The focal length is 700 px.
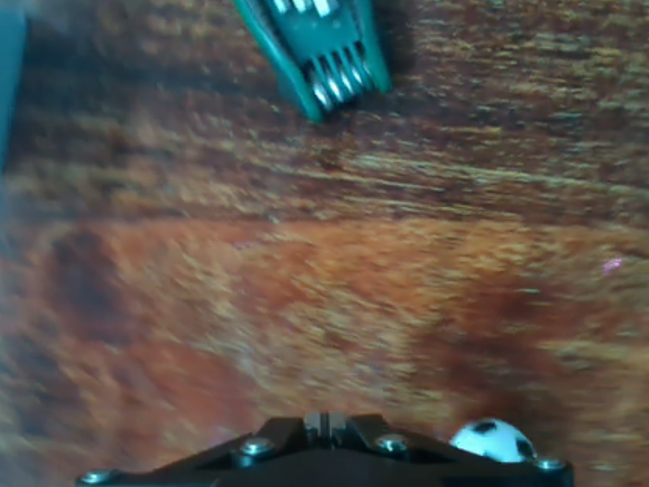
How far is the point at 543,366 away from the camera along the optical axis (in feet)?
0.970

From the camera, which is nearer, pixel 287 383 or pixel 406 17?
pixel 406 17

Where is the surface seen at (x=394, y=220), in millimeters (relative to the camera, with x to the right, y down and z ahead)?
(28, -9, 283)

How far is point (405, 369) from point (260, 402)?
0.206ft

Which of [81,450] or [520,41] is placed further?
[81,450]

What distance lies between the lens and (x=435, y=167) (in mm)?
279

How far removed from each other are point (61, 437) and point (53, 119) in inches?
5.29

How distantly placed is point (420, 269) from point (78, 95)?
0.152 m

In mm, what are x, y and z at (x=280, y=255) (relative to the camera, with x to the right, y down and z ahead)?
(-18, 5, 287)

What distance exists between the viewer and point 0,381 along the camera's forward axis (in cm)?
30.0

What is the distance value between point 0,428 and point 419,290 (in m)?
0.187

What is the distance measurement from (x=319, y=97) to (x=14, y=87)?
0.119 meters

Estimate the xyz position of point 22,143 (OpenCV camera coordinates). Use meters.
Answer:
(-0.119, -0.039, 0.279)

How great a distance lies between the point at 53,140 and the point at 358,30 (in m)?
0.127

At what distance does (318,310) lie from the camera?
291 millimetres

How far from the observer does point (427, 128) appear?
0.905 feet

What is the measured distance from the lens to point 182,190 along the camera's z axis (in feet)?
0.925

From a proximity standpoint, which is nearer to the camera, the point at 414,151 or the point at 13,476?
the point at 414,151

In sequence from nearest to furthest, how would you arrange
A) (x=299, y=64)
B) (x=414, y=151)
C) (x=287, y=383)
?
(x=299, y=64) → (x=414, y=151) → (x=287, y=383)

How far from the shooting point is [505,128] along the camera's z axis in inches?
10.85

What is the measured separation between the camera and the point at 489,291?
28.9 cm

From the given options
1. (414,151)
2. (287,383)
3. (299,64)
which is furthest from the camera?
(287,383)

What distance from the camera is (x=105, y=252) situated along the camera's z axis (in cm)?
28.8
